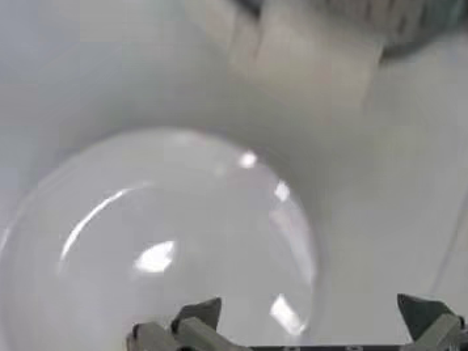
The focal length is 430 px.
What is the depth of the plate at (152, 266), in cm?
41.0
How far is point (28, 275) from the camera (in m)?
0.399
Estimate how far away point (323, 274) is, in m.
0.518
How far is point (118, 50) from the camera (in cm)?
41.5
